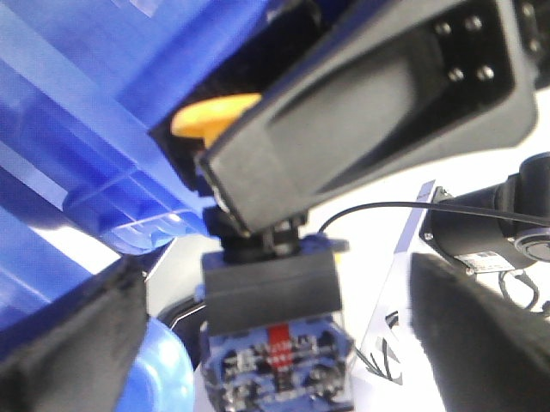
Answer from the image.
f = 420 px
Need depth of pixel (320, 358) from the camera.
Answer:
108 mm
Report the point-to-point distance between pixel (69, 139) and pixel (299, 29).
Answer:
119 mm
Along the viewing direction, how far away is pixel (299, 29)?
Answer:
129 mm
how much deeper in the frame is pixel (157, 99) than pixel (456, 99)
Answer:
246 mm
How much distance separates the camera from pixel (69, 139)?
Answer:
189 mm
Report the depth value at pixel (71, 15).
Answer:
314 mm
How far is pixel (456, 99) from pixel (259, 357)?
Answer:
77 mm
